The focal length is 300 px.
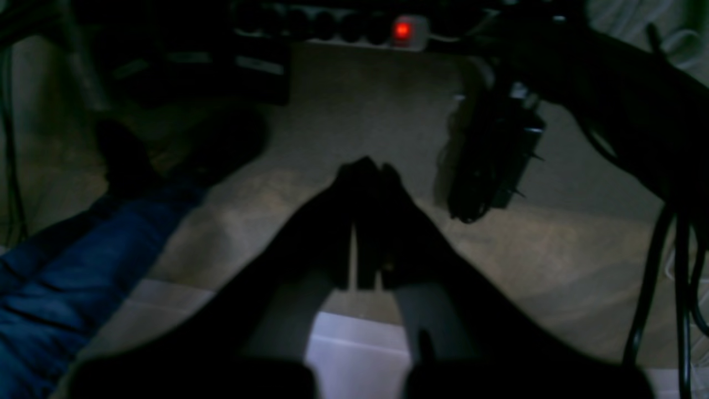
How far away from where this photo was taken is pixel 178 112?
65.1 centimetres

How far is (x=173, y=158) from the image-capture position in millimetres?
699

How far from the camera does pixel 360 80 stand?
0.581m

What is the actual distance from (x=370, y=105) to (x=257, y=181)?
0.341 meters

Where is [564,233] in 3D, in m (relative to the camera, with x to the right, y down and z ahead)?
(0.471, 0.070, 0.689)

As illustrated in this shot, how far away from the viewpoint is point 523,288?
0.790 metres

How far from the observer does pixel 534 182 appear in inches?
24.96

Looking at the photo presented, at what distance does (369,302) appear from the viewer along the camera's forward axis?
35.30 inches

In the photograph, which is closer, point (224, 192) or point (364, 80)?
point (364, 80)

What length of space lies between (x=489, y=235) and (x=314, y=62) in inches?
21.53

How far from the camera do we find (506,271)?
0.769 m

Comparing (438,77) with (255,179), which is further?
(255,179)

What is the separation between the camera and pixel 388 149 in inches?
25.30

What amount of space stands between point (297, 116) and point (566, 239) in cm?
67.1

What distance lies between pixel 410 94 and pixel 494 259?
46.0 centimetres

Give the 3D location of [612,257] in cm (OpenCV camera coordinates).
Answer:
(60.2, 13.2, 71.1)

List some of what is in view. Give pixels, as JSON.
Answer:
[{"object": "black adapter", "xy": [492, 160]}, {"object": "red light", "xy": [402, 30]}]

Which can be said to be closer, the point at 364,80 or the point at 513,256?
the point at 364,80
